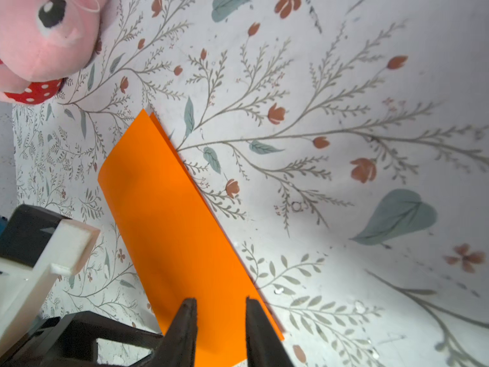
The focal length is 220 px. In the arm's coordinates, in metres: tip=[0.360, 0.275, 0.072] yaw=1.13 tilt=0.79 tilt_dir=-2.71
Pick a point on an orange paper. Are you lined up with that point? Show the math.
Orange paper: pixel (187, 263)
Going straight down, the gripper lands at: (271, 273)
Offset right in the image ≈ -0.069 m
Offset up in the image ≈ -0.005 m, after correcting for the viewing angle (in raw pixels, the point is above the landing spot)
Image right, in the arm's axes = (cos(yaw), sin(yaw)) = (cos(1.13), sin(1.13)) = (0.427, 0.904)
Image up, in the arm's axes = (-sin(yaw), cos(yaw)) = (-0.904, 0.427)
Move = offset right * image right + offset up * image up = -0.069 * (0.427, 0.904) + (-0.005) * (-0.904, 0.427) = (-0.025, -0.065) m
New position = tip + move = (0.360, 0.275) + (-0.025, -0.065) = (0.335, 0.210) m
Length of the move = sqrt((-0.025)^2 + (-0.065)^2) = 0.070 m
Lined up (within 0.02 m)? 0.070 >= 0.02, so no
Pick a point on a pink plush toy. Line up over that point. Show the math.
Pink plush toy: pixel (43, 34)
Going straight down, the gripper lands at: (271, 273)
Offset right in the image ≈ -0.189 m
Offset up in the image ≈ 0.184 m
Image right, in the arm's axes = (cos(yaw), sin(yaw)) = (cos(1.13), sin(1.13)) = (0.427, 0.904)
Image up, in the arm's axes = (-sin(yaw), cos(yaw)) = (-0.904, 0.427)
Move = offset right * image right + offset up * image up = -0.189 * (0.427, 0.904) + 0.184 * (-0.904, 0.427) = (-0.247, -0.092) m
New position = tip + move = (0.360, 0.275) + (-0.247, -0.092) = (0.113, 0.183) m
Length of the move = sqrt((-0.247)^2 + (-0.092)^2) = 0.264 m
Lined up to begin with (within 0.02 m)? 0.264 >= 0.02, so no
